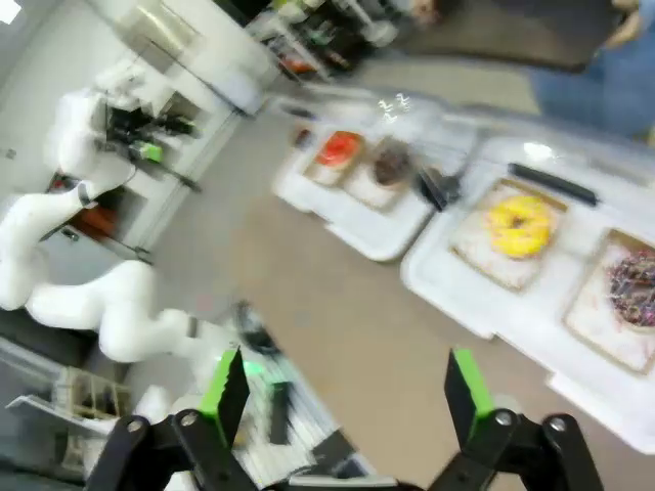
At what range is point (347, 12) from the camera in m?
2.752

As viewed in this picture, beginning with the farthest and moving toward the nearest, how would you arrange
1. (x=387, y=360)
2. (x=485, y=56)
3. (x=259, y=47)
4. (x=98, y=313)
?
(x=259, y=47) → (x=98, y=313) → (x=387, y=360) → (x=485, y=56)

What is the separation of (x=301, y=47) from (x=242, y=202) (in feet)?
4.620

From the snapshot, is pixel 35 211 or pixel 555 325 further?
pixel 35 211

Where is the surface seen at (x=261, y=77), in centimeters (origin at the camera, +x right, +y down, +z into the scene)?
(-74.3, -195.7, 375.4)

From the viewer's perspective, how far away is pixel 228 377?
4.79 inches

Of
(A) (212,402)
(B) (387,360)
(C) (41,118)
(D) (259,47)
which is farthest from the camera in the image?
(D) (259,47)

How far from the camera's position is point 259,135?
11.061 ft

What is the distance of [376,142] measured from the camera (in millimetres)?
765

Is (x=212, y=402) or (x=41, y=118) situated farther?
(x=41, y=118)

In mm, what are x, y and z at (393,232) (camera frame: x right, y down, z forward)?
(112, -37, 637)

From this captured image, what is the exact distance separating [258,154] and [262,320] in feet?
8.734

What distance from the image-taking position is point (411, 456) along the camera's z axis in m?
0.439

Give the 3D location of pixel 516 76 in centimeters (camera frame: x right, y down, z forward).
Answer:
(106.9, -101.4, 176.1)

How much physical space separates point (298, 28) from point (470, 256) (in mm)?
2905

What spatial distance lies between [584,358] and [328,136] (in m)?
0.754

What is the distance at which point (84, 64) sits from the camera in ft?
8.979

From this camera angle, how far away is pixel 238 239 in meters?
0.989

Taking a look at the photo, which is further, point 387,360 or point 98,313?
point 98,313

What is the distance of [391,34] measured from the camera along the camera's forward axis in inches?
110.19

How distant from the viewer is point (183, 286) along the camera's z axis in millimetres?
2957

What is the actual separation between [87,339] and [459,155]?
15.250ft

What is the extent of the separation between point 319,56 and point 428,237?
2.971 metres
